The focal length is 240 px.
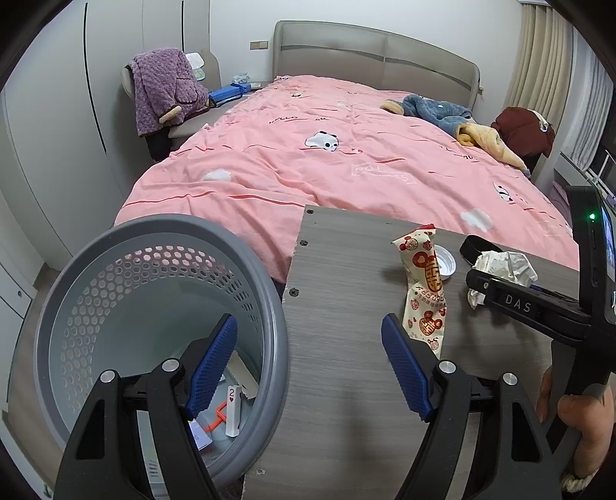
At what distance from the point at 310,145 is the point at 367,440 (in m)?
0.596

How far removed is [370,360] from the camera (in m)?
0.164

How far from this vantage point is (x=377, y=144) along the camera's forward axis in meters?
0.576

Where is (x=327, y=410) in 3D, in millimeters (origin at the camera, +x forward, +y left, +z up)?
(140, -12, -102)

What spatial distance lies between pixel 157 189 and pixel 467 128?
1.245 metres

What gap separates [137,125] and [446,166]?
1.284 m

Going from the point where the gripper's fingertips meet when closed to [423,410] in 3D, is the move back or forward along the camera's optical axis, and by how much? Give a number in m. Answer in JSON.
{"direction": "back", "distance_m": 0.072}

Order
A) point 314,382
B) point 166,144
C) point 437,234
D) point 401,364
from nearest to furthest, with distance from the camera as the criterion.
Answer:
point 401,364
point 314,382
point 437,234
point 166,144

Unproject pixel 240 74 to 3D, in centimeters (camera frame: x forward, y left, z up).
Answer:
(165.7, 65.6, 180.3)

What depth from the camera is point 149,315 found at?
0.902 ft

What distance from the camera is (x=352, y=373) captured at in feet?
0.518

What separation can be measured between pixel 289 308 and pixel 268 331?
4.0 cm

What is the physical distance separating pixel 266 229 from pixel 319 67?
1.924 m

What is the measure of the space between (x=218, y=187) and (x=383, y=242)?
342 mm

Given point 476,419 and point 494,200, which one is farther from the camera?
point 494,200

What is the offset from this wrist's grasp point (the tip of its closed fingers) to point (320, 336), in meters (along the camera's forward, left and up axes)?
(0.044, -0.009, -0.021)

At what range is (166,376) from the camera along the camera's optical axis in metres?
0.065

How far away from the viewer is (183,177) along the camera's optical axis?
1.523 ft

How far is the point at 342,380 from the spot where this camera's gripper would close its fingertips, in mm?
60

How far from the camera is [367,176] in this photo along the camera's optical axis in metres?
0.463

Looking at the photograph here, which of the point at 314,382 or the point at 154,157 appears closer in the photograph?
the point at 314,382

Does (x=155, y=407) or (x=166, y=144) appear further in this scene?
(x=166, y=144)

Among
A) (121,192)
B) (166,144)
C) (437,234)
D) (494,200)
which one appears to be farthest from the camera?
(121,192)

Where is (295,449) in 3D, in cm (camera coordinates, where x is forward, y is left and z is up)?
(12.1, 0.9, -12.3)

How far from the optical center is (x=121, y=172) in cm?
98.9

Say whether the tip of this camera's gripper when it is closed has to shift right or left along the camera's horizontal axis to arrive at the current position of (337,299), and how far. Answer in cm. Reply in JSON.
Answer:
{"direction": "right", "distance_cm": 2.4}

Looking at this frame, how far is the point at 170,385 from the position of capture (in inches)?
2.42
